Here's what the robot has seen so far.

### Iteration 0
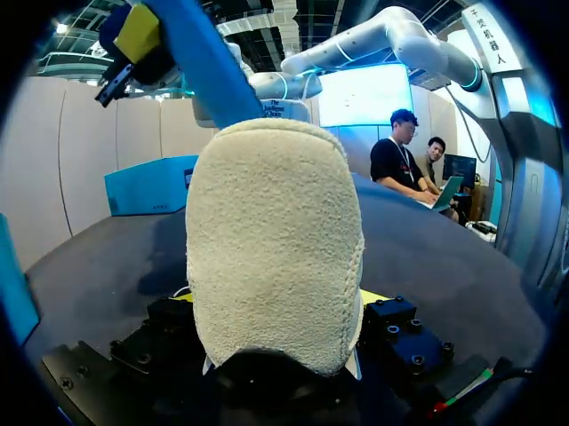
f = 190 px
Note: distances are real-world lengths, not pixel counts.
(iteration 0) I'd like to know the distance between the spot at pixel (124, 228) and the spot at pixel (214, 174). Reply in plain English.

Around 45.1 centimetres.

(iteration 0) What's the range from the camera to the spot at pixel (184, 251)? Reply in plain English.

Depth: 23.8 centimetres.


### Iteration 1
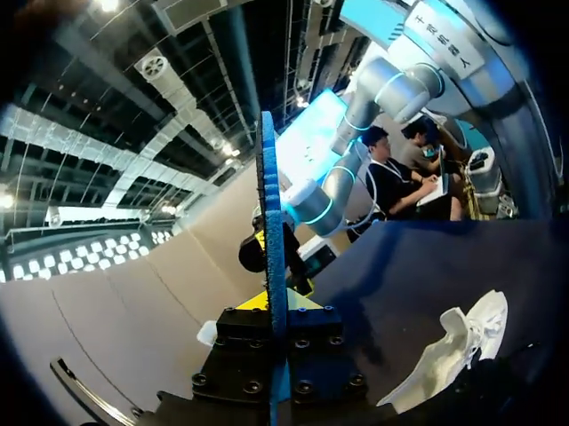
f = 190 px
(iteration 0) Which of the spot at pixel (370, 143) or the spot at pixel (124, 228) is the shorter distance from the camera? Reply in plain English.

The spot at pixel (124, 228) is the nearer one.

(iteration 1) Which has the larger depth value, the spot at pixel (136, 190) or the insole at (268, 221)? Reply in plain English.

The spot at pixel (136, 190), by depth.


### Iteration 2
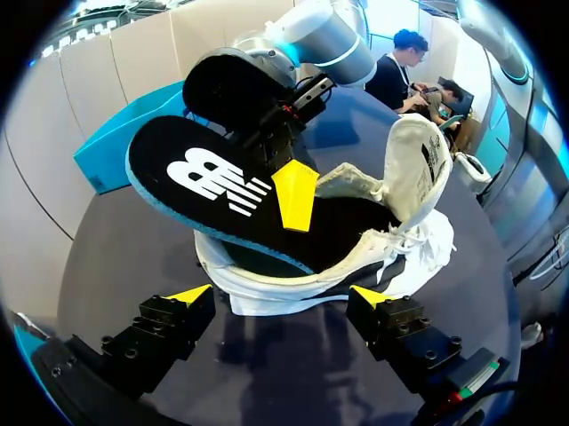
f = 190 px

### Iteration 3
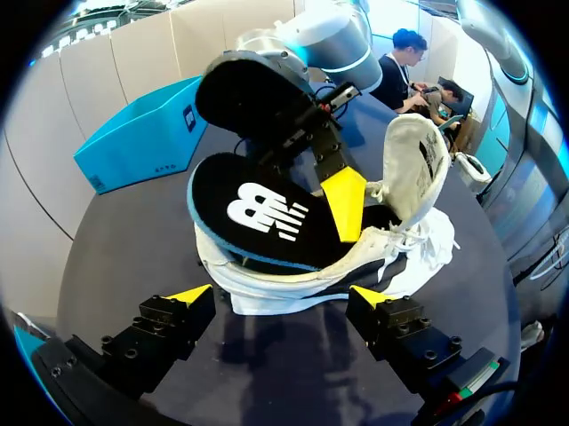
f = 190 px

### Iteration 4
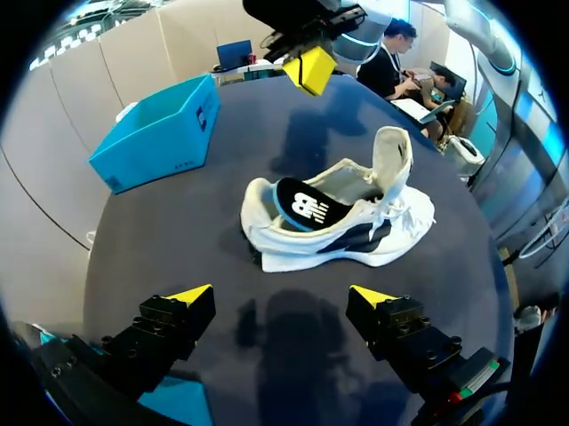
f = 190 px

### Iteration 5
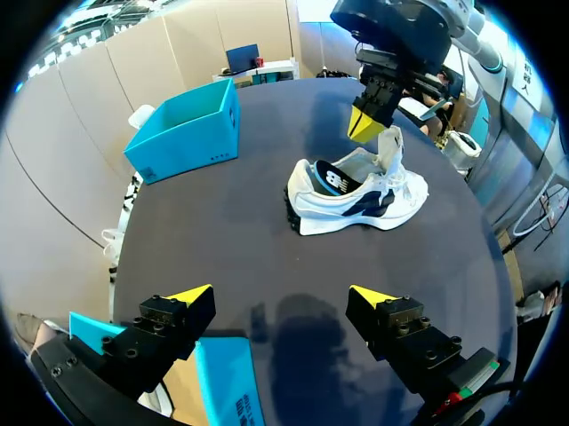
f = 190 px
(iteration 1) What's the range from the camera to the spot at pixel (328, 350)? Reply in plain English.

Around 6.0 centimetres.

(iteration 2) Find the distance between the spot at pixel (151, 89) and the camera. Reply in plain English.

Close to 145.4 centimetres.

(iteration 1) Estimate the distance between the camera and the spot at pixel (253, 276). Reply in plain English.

About 258.7 centimetres.

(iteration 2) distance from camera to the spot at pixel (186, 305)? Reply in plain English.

Maybe 7.0 centimetres.

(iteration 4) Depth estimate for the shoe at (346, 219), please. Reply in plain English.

17.3 centimetres, roughly.

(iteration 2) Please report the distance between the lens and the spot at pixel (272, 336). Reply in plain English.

About 16.2 centimetres from the camera.

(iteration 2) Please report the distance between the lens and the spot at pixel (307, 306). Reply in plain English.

The depth is 17.4 centimetres.

